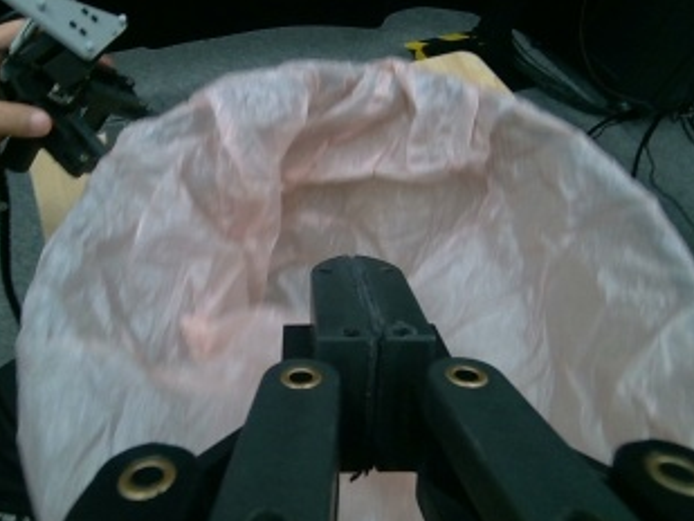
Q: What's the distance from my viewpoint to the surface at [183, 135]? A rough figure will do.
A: approximately 19 cm
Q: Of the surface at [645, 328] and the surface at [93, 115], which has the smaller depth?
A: the surface at [645, 328]
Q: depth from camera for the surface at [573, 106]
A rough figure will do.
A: approximately 172 cm
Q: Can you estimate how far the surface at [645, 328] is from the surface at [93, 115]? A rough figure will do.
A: approximately 39 cm
